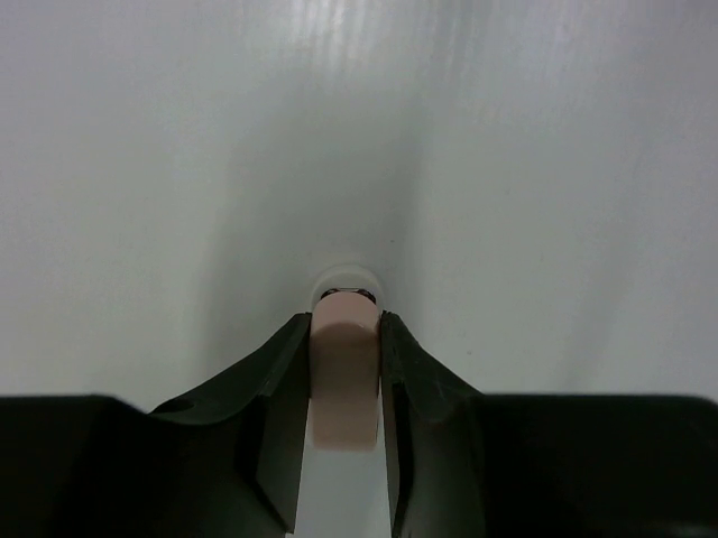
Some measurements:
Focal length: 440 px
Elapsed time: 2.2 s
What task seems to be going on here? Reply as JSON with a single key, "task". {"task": "gripping a small pale pink object over a light surface"}
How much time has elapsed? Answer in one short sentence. The elapsed time is 2.2 s.
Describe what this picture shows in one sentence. Two black gripper fingers hold a small pale pink block-like object over a plain, light grey surface.
Work out whether the spot at pixel (x=210, y=65) or the spot at pixel (x=117, y=302) is the more distant one. spot at pixel (x=117, y=302)
What's the camera depth reading for the spot at pixel (x=93, y=156)? (in cm) Roughly is fine. Just the number. 14
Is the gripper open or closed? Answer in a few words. Closed on an object.
Please report the distance between the lens and the spot at pixel (x=626, y=274). (in cm) Roughly is fine. Just the number. 17
Verify: the point located at (x=344, y=382) has smaller depth from the camera than the spot at pixel (x=200, y=371). Yes
